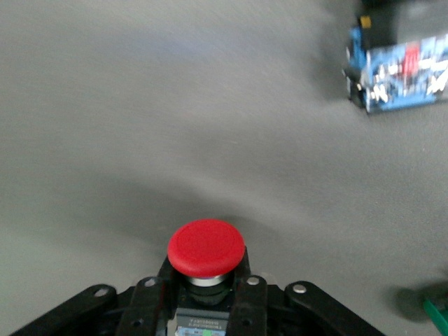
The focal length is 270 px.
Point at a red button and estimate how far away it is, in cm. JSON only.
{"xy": [206, 248], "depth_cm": 13.4}
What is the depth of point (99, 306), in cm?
10.2
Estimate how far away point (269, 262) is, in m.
0.184
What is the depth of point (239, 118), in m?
0.147
